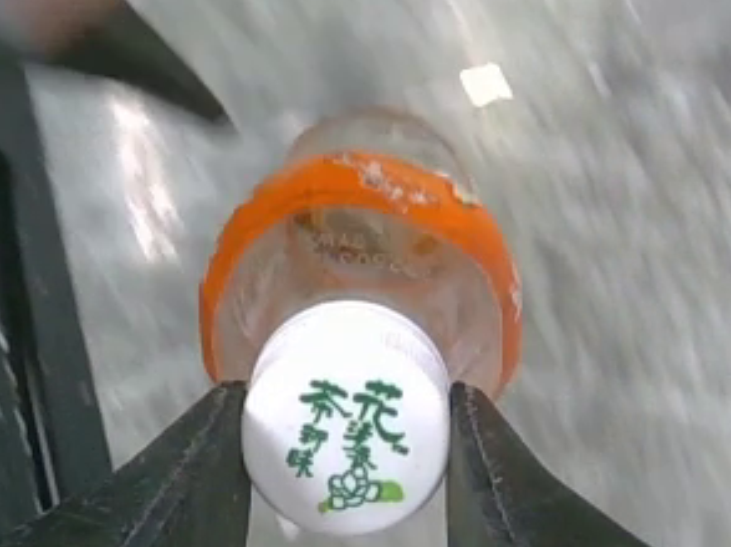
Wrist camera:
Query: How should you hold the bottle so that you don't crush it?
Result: Grip it gently by the cap.
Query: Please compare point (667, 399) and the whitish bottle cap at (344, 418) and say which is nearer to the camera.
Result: The whitish bottle cap at (344, 418)
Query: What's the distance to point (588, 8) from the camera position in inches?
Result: Approximately 17.6 inches
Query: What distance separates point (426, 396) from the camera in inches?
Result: Approximately 5.5 inches
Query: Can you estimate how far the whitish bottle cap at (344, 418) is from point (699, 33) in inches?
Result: Approximately 14.4 inches
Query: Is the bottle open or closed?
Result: It is closed, with its cap on.
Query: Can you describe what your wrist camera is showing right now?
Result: A clear plastic bottle with an orange band and a white cap with green writing is right in front of me, with its cap between my dark gripper fingers. Behind it is a blurry grey, shiny surface, with a dark edge along the left side.
